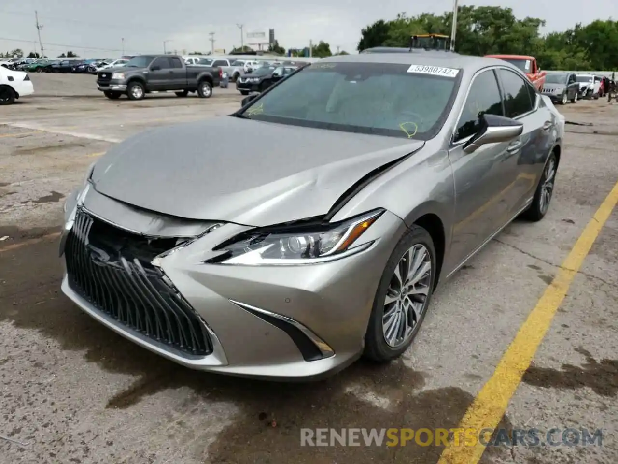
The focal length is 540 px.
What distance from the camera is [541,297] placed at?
378 centimetres

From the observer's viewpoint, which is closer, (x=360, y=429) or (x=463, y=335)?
(x=360, y=429)

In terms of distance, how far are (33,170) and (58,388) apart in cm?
541

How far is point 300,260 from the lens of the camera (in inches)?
86.9

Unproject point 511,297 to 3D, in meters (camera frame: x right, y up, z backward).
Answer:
(1.42, -0.46, -3.76)

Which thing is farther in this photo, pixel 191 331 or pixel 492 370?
pixel 492 370

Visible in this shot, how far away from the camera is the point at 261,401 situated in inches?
100

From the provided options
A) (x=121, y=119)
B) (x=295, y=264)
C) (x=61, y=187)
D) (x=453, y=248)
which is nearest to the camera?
(x=295, y=264)

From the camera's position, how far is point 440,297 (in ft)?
12.2

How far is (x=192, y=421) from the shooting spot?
93.9 inches

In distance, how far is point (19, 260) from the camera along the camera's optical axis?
4074 mm

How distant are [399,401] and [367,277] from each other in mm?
670

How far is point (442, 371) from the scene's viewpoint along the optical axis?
111 inches

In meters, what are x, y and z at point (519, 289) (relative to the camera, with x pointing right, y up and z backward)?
(1.53, -0.42, -3.89)

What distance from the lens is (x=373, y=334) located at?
8.40 ft

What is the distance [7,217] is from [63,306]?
2336mm

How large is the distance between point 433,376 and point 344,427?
2.12 feet

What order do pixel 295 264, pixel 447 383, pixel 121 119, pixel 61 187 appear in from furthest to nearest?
pixel 121 119, pixel 61 187, pixel 447 383, pixel 295 264

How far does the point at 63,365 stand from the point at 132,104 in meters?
17.1

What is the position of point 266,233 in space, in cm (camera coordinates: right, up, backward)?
(-18, -1, -225)

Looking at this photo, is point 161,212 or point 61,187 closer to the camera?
point 161,212

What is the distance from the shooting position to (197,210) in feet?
7.54

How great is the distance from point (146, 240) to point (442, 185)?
159 cm
